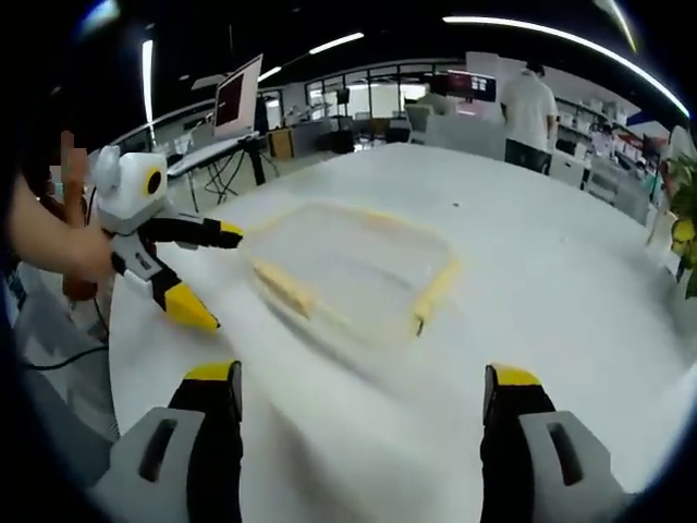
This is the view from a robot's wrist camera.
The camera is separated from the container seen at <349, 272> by 259mm.
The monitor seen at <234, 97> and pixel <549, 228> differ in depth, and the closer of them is pixel <549, 228>.
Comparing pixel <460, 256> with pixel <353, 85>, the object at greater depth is pixel <353, 85>.
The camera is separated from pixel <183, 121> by 3454mm.
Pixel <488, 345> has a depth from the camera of 167mm.
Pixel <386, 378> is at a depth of 159mm.
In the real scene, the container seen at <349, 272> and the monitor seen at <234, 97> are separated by 700mm, point to point.
